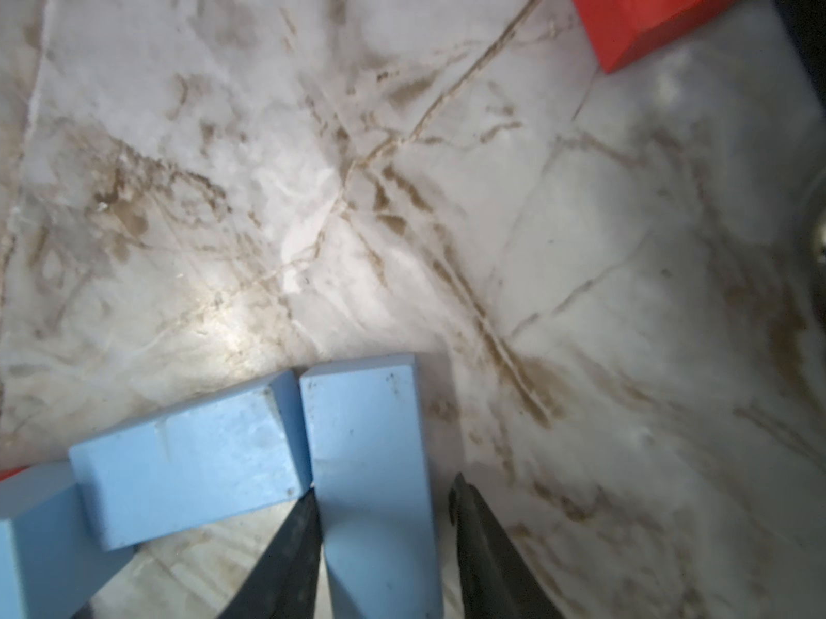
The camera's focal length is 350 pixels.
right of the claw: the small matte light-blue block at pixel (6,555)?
no
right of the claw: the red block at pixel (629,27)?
yes
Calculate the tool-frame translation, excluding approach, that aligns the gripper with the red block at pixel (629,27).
right 0.050m; up 0.105m
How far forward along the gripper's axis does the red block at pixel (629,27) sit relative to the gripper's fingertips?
0.029m
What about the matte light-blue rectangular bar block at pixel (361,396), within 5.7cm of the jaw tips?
yes
